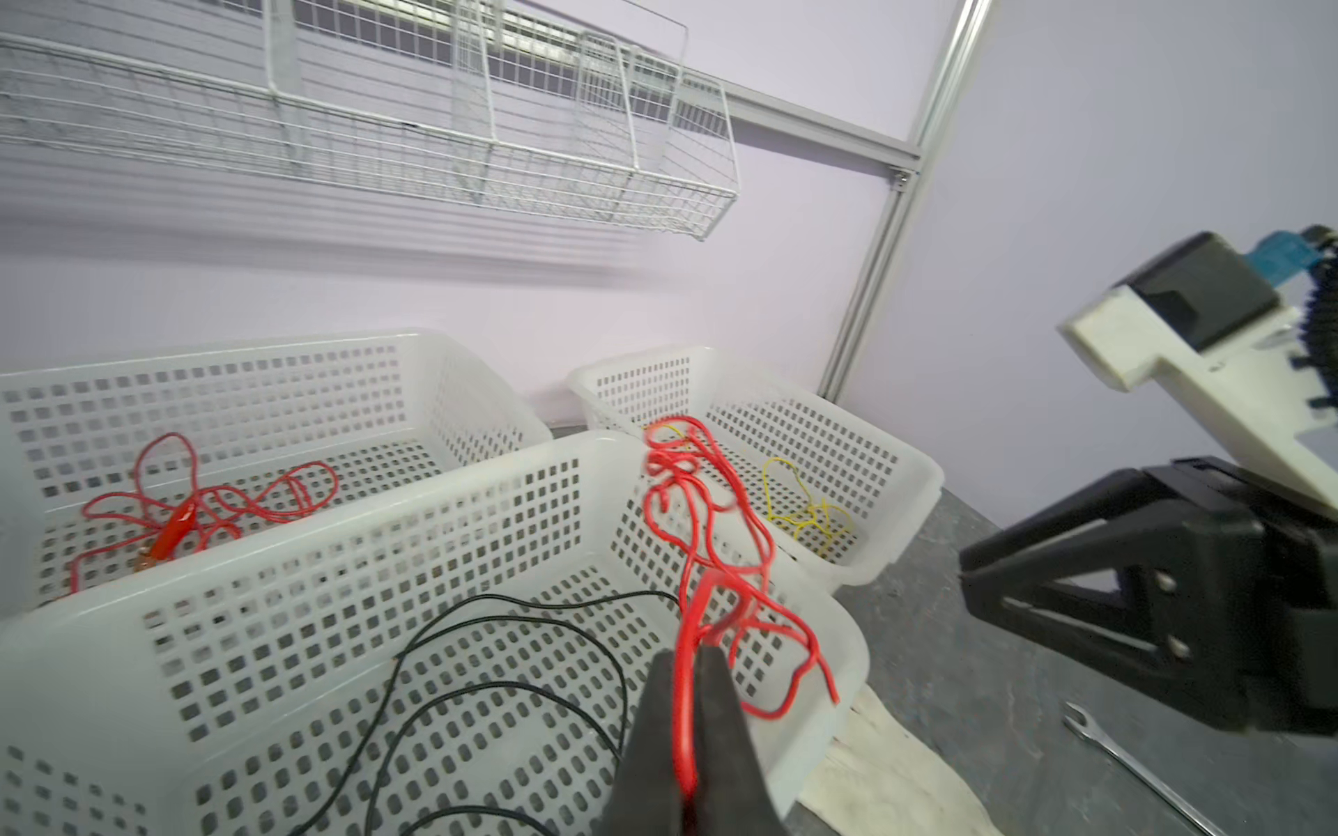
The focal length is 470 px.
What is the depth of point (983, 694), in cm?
40.1
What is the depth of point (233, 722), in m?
0.254
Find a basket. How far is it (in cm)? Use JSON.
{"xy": [866, 471], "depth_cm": 54.8}
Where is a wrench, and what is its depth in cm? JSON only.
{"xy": [1080, 721], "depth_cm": 39.5}
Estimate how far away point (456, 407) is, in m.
0.483
